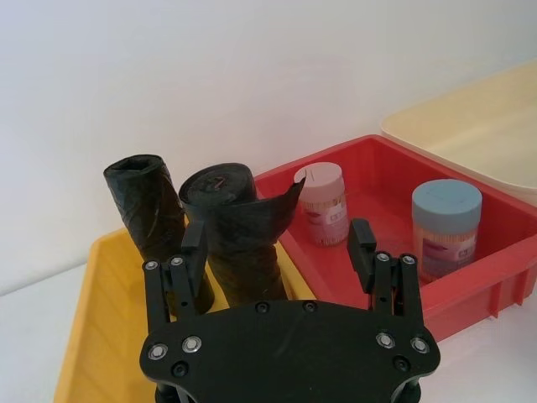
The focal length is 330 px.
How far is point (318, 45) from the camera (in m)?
0.45
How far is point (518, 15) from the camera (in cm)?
53.0
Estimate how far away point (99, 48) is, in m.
0.35
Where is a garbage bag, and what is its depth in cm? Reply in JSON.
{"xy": [245, 226], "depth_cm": 19.5}
